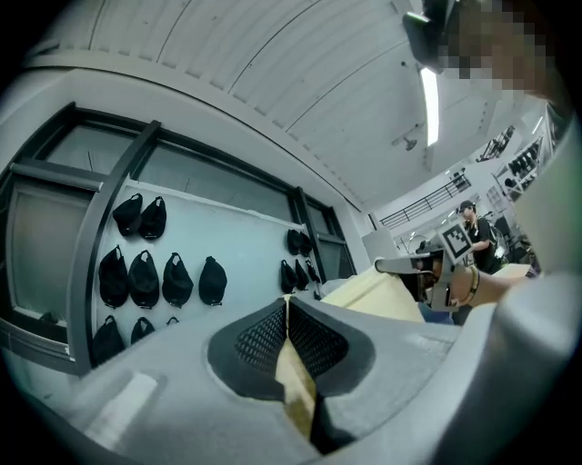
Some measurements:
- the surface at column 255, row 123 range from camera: 112 cm
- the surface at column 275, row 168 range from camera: 151 cm
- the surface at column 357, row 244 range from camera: 207 cm
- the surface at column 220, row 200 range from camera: 109 cm
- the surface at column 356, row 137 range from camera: 158 cm
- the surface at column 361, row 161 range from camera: 200 cm
